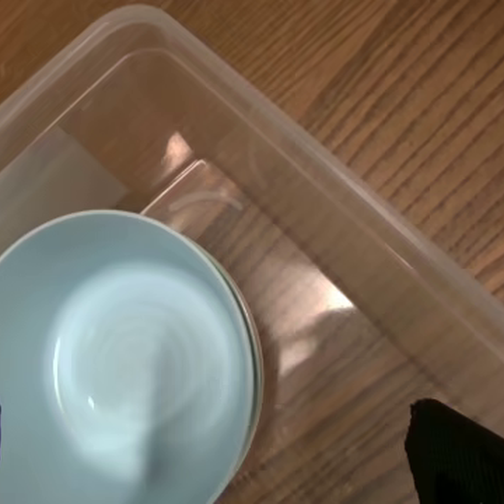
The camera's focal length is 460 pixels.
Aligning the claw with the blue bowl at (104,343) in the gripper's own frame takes 5 cm to the left and 6 cm down.
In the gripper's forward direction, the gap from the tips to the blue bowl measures 10 cm.
